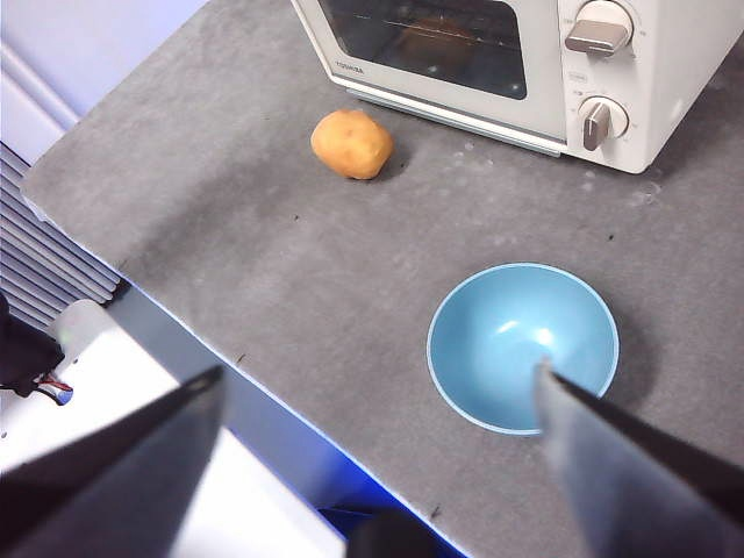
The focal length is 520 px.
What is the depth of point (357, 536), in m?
0.151
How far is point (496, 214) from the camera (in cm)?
46.5
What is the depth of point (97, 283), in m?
1.552
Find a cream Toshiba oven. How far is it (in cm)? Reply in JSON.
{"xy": [488, 52], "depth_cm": 41.0}
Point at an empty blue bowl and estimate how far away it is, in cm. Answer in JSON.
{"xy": [523, 344], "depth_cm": 39.7}
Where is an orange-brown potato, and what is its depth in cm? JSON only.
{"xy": [351, 142], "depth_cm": 49.7}
